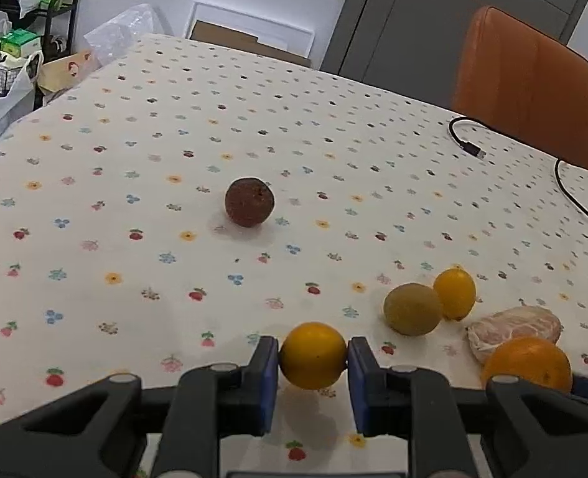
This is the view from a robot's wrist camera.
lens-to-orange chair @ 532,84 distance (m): 0.704
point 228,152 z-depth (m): 0.303
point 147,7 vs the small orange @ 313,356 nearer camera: small orange @ 313,356
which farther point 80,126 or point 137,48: point 137,48
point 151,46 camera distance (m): 0.429
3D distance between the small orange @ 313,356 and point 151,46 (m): 0.399
